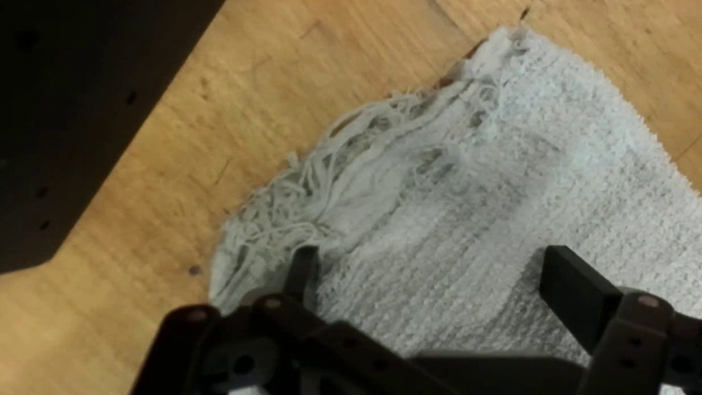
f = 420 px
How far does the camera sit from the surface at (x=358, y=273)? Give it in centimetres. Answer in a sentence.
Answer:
In camera coordinates, the surface at (x=358, y=273) has a depth of 15.8 centimetres.
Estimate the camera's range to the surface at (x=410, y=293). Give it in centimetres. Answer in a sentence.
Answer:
In camera coordinates, the surface at (x=410, y=293) has a depth of 15.9 centimetres.
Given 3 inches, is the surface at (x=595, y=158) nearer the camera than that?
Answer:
No
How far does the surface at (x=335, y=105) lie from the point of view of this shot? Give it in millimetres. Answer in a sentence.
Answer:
The estimated depth of the surface at (x=335, y=105) from the camera is 166 millimetres.
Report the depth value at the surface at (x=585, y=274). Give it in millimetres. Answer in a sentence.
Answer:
The surface at (x=585, y=274) sits 133 millimetres from the camera.
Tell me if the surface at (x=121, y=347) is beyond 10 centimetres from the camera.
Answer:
Yes
